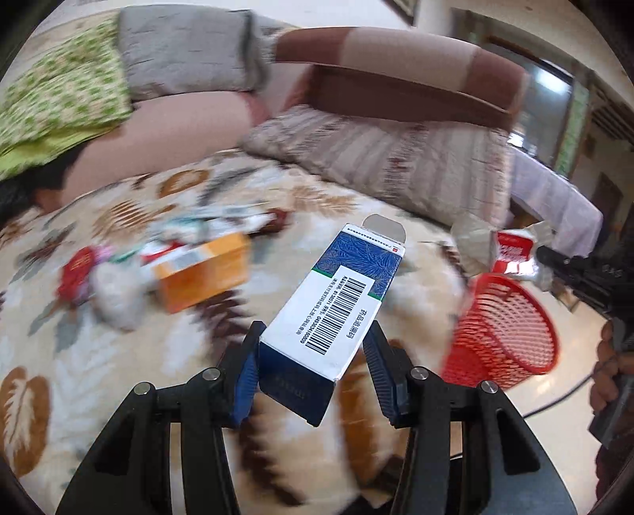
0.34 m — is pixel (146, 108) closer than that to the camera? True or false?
false
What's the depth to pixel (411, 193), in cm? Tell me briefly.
Relative to the camera, pixel (411, 193) sits at a depth of 48.3 cm.
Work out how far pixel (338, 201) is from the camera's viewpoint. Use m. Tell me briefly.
In camera coordinates, pixel (338, 201) has a depth of 0.475 m.
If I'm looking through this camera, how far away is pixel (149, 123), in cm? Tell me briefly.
The range from the camera to pixel (149, 123) is 45.4 cm.
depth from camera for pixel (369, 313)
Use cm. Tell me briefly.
Pixel (369, 313) appears at a camera distance of 10.0 cm.
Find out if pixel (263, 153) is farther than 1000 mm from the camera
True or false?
false
